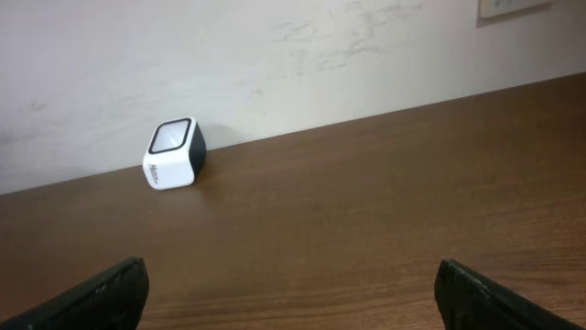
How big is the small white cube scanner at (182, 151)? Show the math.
True span ≈ 11.5 cm
Edges: (144, 160), (205, 147)
Apparent span = √((205 − 144)² + (160 − 147)²) = 62 px
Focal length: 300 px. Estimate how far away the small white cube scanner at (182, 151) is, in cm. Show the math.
Depth = focal length × true span ÷ apparent span = 300 × 11.5 ÷ 62 = 55.6 cm
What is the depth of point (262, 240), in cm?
36.3
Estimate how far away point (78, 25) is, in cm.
53.5
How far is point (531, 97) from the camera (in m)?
0.52
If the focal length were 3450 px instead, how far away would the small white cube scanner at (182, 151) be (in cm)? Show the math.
Depth = focal length × true span ÷ apparent span = 3450 × 11.5 ÷ 62 = 639.9 cm
